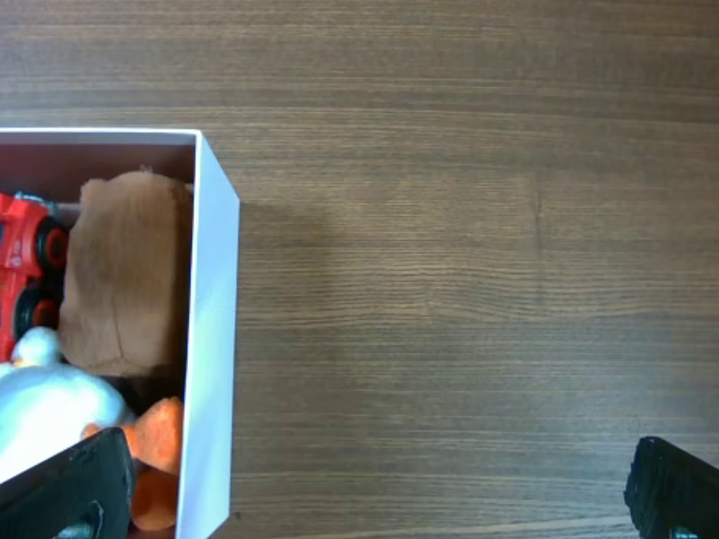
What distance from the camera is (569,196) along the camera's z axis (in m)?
0.340

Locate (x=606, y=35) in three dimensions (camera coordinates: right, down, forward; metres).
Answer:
(0.186, -0.177, 0.372)

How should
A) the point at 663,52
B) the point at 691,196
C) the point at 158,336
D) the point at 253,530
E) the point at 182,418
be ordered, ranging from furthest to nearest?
the point at 663,52, the point at 691,196, the point at 253,530, the point at 158,336, the point at 182,418

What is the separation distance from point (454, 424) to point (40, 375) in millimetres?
219

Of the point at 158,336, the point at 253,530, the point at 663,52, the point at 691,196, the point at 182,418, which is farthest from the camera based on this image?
the point at 663,52

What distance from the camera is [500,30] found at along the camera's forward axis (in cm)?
37.1

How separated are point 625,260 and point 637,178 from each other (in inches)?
2.43

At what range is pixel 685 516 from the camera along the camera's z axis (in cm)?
7.6

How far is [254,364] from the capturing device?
0.310m

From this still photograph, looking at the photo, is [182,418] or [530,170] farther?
[530,170]

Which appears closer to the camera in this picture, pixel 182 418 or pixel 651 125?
pixel 182 418

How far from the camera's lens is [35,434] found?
23.9 centimetres

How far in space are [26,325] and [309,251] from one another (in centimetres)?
15.5

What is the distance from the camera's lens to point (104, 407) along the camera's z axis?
0.249 m

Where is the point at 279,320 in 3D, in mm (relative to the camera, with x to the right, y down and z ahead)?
(-48, 31, 317)

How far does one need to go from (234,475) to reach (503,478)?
0.512 feet

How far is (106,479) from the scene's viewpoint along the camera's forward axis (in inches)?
3.41

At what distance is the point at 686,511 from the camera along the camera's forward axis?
2.98 inches

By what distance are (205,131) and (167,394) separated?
172 mm

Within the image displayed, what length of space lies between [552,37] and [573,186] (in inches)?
4.72

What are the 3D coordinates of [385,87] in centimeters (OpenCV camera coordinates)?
(1.9, -12.8, 35.7)

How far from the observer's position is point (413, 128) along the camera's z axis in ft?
1.148

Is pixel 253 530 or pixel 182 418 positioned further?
pixel 253 530
